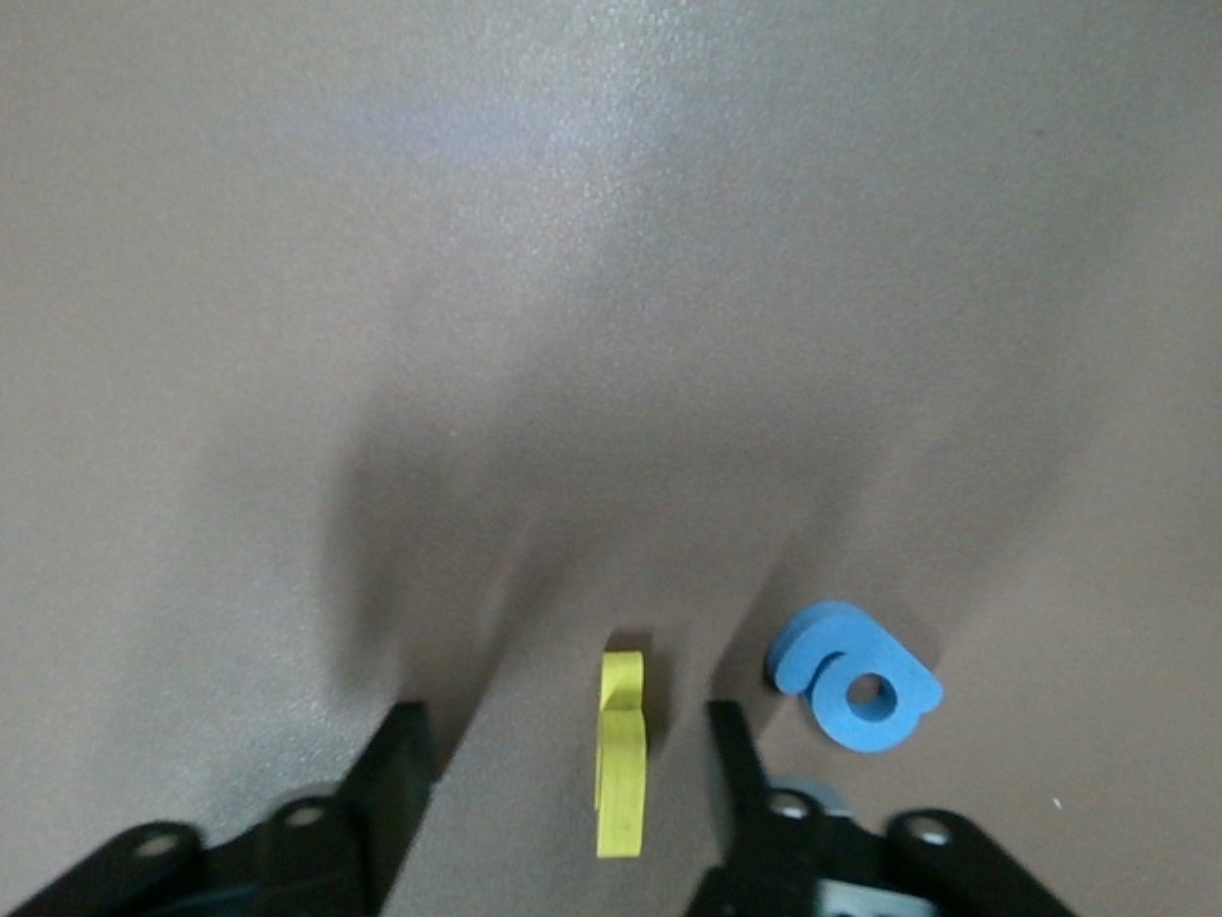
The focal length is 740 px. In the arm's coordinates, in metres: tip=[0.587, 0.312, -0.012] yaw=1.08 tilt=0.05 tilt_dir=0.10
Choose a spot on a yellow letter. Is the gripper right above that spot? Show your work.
Yellow letter: at (623, 755)
Going straight down, the gripper lands at: (566, 730)
Error right in the picture ≈ 0.011 m
Error up in the picture ≈ 0.011 m, after correcting for the viewing angle (in raw pixels, the point is below the landing spot)
Picture right, in the arm's axes = (cos(yaw), sin(yaw)) = (cos(1.08), sin(1.08)) = (0.471, 0.882)
Picture up, in the arm's axes = (-sin(yaw), cos(yaw)) = (-0.882, 0.471)
Move = error right · picture right + error up · picture up = 0.011 · (0.471, 0.882) + 0.011 · (-0.882, 0.471) = (-0.005, 0.015) m
Goal = tip + move = (0.587, 0.312) + (-0.005, 0.015) = (0.582, 0.327) m
Distance to move = √((-0.005)² + 0.015²) = 0.016 m
Lined up (within 0.02 m)? 0.016 < 0.02, so yes
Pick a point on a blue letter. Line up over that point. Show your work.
Blue letter: at (852, 682)
Going straight down, the gripper lands at: (566, 730)
Error right in the picture ≈ 0.062 m
Error up in the picture ≈ 0.014 m
Picture right, in the arm's axes = (cos(yaw), sin(yaw)) = (cos(1.08), sin(1.08)) = (0.471, 0.882)
Picture up, in the arm's axes = (-sin(yaw), cos(yaw)) = (-0.882, 0.471)
Move = error right · picture right + error up · picture up = 0.062 · (0.471, 0.882) + 0.014 · (-0.882, 0.471) = (0.017, 0.061) m
Goal = tip + move = (0.587, 0.312) + (0.017, 0.061) = (0.604, 0.373) m
Distance to move = √(0.017² + 0.061²) = 0.063 m
Lined up before the move (within 0.02 m)? 0.063 ≥ 0.02, so no
